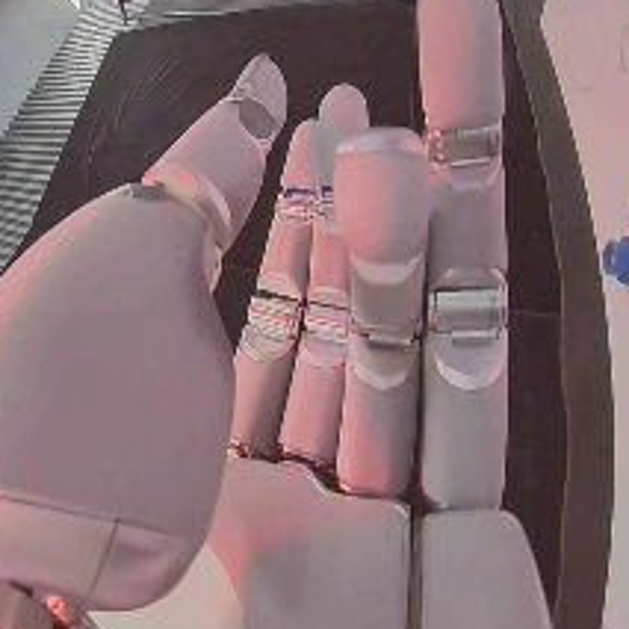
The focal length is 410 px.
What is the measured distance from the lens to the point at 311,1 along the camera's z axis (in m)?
1.110

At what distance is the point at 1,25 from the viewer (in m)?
1.399

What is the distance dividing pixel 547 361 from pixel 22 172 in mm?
1447

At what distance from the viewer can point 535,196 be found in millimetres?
838

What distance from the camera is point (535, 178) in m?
0.848

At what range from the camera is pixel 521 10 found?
35.7cm

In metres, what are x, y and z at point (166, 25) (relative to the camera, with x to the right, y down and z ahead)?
(-0.488, -0.814, 1.167)

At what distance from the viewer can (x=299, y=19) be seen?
1.082 m

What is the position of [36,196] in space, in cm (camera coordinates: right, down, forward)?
(-79.6, -25.9, 93.5)

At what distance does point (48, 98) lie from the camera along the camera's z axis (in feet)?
3.636

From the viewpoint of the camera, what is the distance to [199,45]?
1.094 metres

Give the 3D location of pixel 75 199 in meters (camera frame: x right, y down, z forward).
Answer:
(-0.634, -0.238, 0.911)

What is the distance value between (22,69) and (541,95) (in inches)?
71.52

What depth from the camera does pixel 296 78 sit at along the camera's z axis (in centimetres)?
98.7

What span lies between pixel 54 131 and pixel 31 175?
15.7 cm
